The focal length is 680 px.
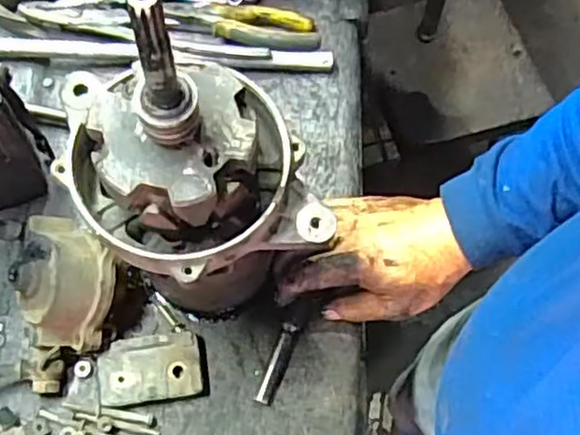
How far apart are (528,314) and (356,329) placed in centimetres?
23.7

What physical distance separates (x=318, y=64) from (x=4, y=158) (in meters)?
0.28

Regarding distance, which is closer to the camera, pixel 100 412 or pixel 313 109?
pixel 100 412

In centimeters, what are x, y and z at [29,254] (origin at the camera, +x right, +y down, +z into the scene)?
(-19.1, 2.7, 49.1)

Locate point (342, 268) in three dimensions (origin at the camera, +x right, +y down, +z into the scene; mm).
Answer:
(38, 37, 490)

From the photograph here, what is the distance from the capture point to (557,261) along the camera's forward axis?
1.093ft

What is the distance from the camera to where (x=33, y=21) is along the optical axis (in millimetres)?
629

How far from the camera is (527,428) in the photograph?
28.4 centimetres

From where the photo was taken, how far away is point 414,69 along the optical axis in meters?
1.05

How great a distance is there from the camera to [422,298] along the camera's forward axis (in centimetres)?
50.0

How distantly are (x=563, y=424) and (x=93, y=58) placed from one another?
0.51 meters

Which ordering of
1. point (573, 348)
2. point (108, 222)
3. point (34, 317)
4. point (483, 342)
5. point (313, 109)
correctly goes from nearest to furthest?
point (573, 348) < point (483, 342) < point (108, 222) < point (34, 317) < point (313, 109)

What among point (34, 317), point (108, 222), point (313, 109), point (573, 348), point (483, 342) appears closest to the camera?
point (573, 348)

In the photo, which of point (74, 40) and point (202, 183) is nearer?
point (202, 183)

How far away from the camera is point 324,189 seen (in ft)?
1.92

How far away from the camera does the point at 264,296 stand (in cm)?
54.6

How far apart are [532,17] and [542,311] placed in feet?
5.27

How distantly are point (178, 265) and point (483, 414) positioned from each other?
0.587 feet

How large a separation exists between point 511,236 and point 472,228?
0.03 meters

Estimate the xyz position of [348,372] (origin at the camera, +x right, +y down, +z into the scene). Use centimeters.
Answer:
(4.5, 12.1, 53.5)

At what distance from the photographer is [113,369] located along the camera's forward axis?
514mm

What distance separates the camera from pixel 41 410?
0.50 metres
